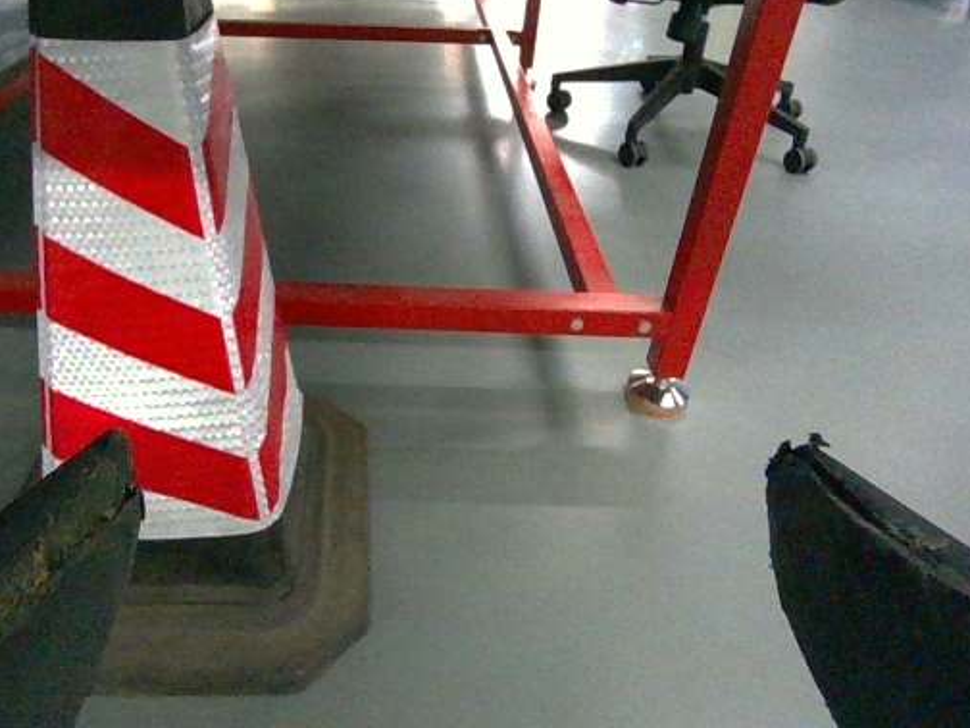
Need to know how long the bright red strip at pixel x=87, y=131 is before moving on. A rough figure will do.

12 centimeters

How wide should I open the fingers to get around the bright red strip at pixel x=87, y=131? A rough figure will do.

5 centimeters

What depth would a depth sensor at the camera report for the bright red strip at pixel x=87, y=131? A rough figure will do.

51 centimeters

